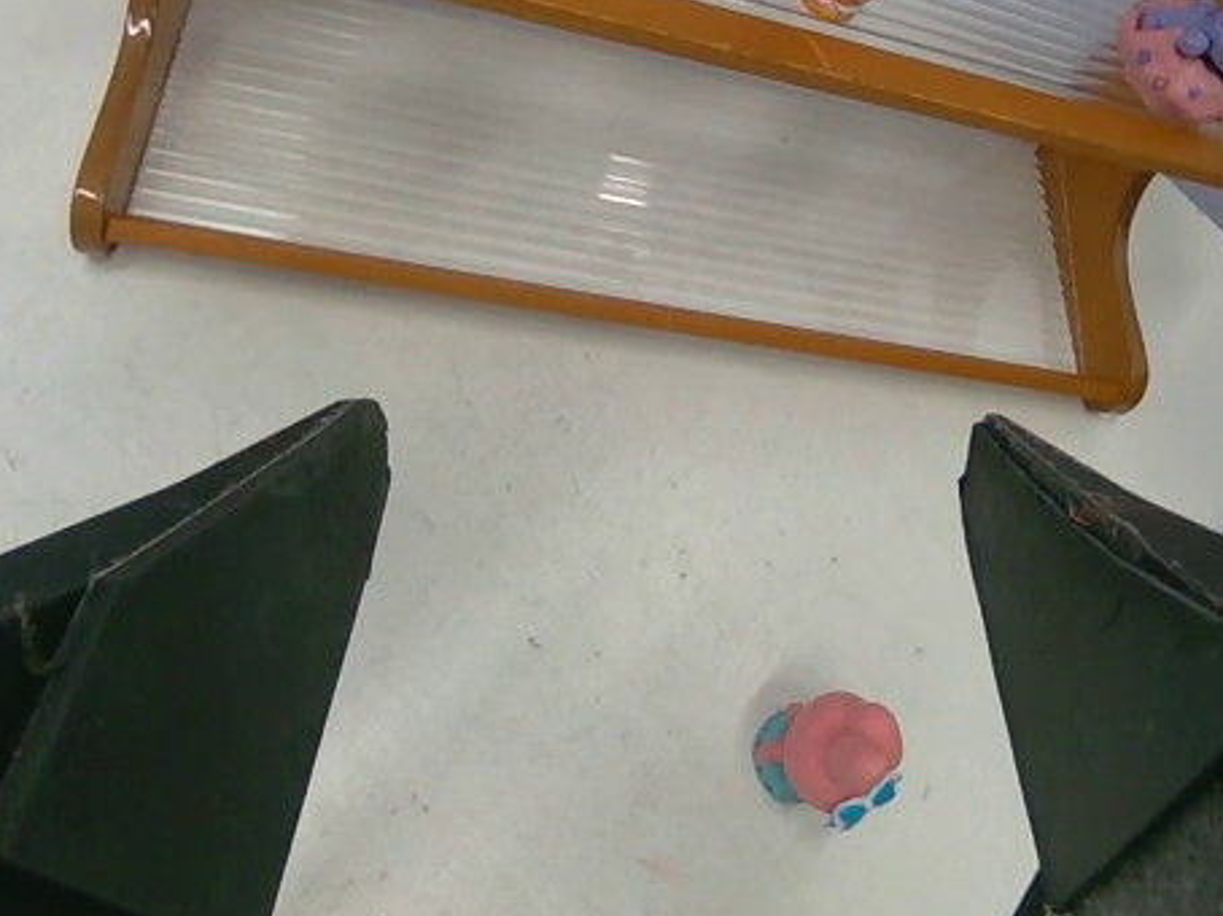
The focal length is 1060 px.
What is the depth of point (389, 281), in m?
0.436
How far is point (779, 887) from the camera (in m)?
0.402
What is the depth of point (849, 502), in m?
0.488
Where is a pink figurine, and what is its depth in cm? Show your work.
Position in the image: (828, 755)
Endpoints: (808, 803), (858, 698)
Span in pixels = sqrt((858 - 808)^2 + (803 - 698)^2) = 116 px
True span: about 4.2 cm
Depth = focal length * true span / span in pixels = 1060 * 4.2 / 116 = 38.4 cm
